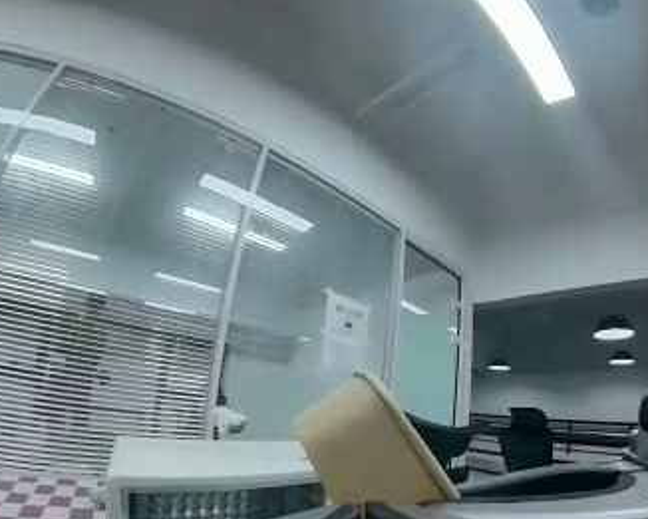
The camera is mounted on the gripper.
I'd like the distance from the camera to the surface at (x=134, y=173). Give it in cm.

From where the picture was taken, the surface at (x=134, y=173) is about 118.7 cm away.

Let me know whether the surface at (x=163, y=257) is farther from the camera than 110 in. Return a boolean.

false

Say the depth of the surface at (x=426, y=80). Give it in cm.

The estimated depth of the surface at (x=426, y=80) from the camera is 202.6 cm.

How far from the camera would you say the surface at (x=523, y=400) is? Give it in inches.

Measured from the camera, the surface at (x=523, y=400) is 184.9 in away.

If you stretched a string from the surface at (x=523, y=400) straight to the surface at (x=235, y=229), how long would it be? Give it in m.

The Euclidean distance from the surface at (x=523, y=400) to the surface at (x=235, y=229) measures 6.142 m.

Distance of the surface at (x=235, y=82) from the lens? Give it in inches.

The estimated depth of the surface at (x=235, y=82) from the camera is 63.9 in.

